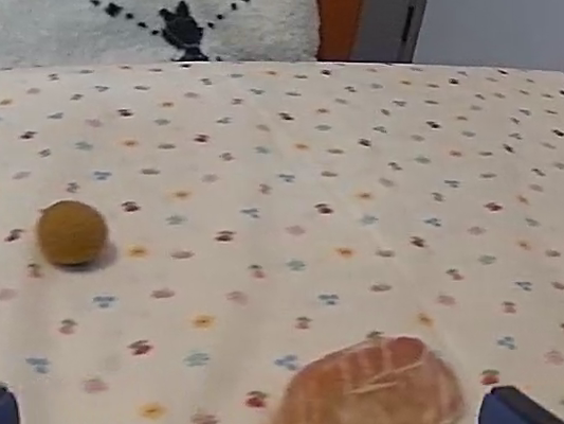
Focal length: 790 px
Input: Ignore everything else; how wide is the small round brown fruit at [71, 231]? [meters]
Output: Maybe 0.027 meters.
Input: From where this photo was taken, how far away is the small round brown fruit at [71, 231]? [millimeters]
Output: Around 299 millimeters.
